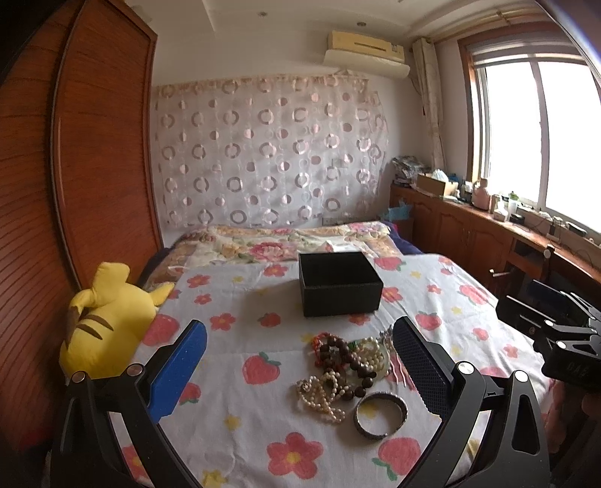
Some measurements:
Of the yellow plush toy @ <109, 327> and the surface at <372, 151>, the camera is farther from the surface at <372, 151>.
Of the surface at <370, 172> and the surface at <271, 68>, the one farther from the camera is the surface at <370, 172>.
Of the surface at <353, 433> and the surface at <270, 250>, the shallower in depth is the surface at <353, 433>.
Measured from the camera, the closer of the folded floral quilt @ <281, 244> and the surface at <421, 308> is the surface at <421, 308>.
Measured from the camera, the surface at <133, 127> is 0.80 metres away.
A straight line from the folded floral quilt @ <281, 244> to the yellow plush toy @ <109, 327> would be 1.02 metres long.
